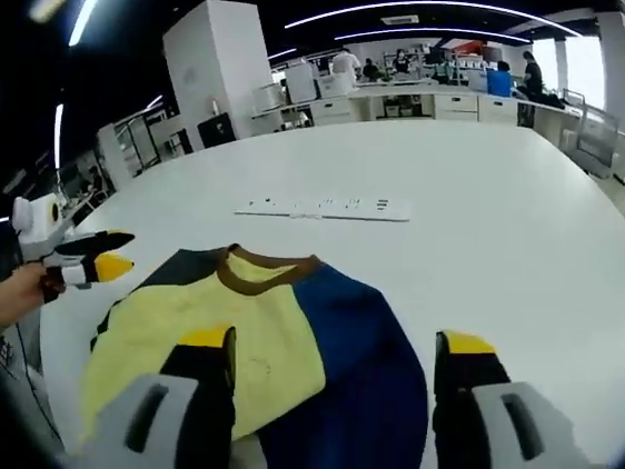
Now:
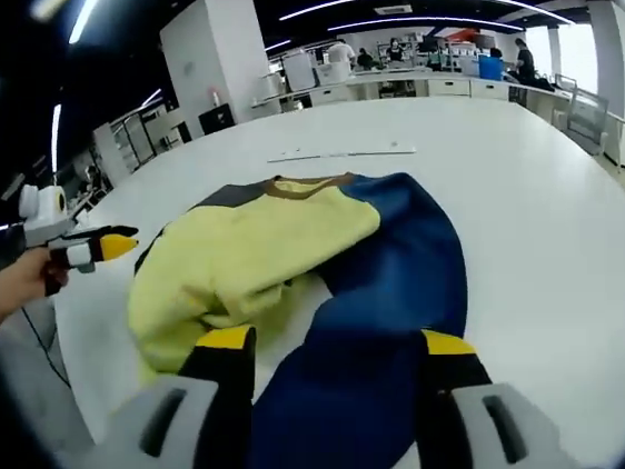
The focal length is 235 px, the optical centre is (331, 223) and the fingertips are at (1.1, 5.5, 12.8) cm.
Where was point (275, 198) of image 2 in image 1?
[223, 285]
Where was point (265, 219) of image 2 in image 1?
[209, 316]
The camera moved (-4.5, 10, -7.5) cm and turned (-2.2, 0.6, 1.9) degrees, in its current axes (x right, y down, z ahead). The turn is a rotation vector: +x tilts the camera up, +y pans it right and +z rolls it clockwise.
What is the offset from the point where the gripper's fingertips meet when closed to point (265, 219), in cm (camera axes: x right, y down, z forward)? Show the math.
In image 1: (209, 316)
Lens distortion: too large to triangulate
Depth ≈ 27.2 cm
Right of the camera ≈ -7.9 cm
Down from the camera ≈ -0.5 cm
Offset = (right, down, depth) − fingertips = (-7.9, -0.5, 27.2) − (1.1, 5.5, 12.8) = (-9.0, -6.0, 14.4) cm
Would the fingertips close on that exact spot? no
